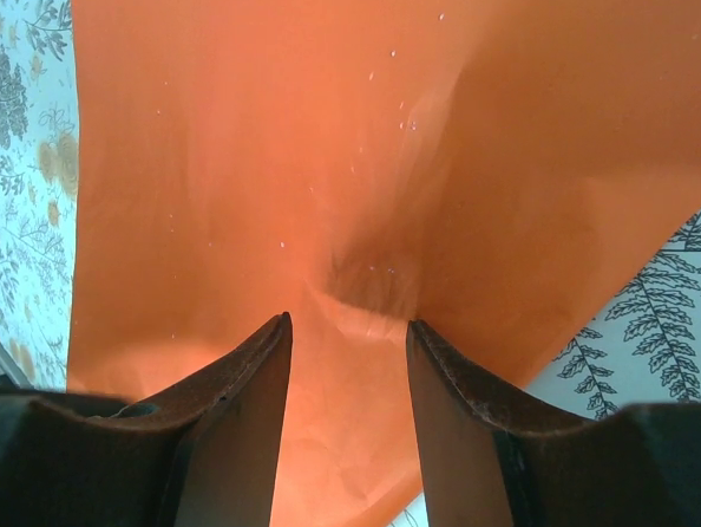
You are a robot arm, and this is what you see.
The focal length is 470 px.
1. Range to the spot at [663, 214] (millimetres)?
The spot at [663, 214] has a depth from the camera of 106 millimetres.
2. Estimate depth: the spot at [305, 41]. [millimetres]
The spot at [305, 41] is at a depth of 152 millimetres.
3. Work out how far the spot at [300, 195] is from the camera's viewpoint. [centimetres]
The spot at [300, 195] lies at roughly 16.6 centimetres from the camera.
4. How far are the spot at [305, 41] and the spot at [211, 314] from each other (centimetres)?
The actual distance between the spot at [305, 41] and the spot at [211, 314] is close to 11.9 centimetres.
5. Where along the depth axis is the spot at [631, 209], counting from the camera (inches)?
From the viewpoint of this photo, the spot at [631, 209] is 4.3 inches away.
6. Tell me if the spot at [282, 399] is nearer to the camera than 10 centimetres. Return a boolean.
false
